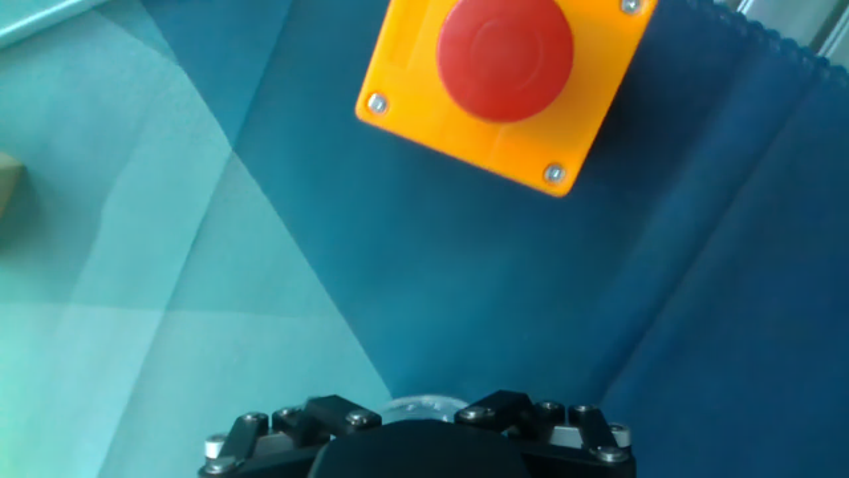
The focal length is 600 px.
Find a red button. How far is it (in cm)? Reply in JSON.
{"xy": [506, 53], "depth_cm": 17.2}
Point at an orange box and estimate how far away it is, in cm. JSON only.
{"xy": [419, 85], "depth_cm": 19.8}
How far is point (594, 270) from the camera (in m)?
0.276
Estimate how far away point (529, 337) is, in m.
0.287
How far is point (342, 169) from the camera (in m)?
0.271
